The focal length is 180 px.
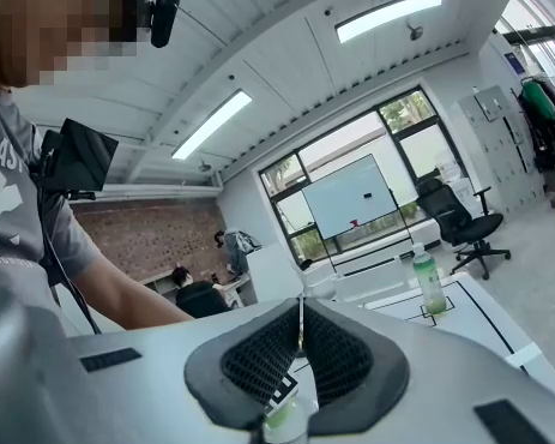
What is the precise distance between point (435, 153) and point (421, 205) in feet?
4.723

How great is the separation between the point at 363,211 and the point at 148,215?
3322 mm

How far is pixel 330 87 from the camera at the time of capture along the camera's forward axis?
2.215 m

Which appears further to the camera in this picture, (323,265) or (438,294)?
(323,265)

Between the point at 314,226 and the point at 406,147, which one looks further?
the point at 314,226

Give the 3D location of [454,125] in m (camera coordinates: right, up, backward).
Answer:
(2.682, 1.469, -1.770)

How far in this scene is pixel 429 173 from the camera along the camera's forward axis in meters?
2.310

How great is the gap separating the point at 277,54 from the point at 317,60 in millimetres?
541

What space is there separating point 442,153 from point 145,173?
4476 millimetres

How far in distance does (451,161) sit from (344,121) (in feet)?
6.223

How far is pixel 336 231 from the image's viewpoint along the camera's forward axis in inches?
102.49

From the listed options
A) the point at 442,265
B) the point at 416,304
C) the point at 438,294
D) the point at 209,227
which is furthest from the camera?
the point at 209,227

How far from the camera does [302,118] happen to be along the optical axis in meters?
2.815

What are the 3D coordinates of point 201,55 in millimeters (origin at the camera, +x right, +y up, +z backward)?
(-725, 1467, -1216)

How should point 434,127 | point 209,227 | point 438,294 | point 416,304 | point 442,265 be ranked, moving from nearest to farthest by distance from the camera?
point 438,294, point 416,304, point 442,265, point 434,127, point 209,227

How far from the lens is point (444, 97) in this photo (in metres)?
1.766

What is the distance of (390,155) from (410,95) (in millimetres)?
1201

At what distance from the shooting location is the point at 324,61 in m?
1.689

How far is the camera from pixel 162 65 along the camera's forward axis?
1.139m

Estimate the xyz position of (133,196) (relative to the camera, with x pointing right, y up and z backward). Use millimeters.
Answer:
(-2163, 355, -2359)

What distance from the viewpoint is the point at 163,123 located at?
1.667 m

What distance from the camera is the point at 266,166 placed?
3.684 metres

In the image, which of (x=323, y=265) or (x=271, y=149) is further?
(x=271, y=149)
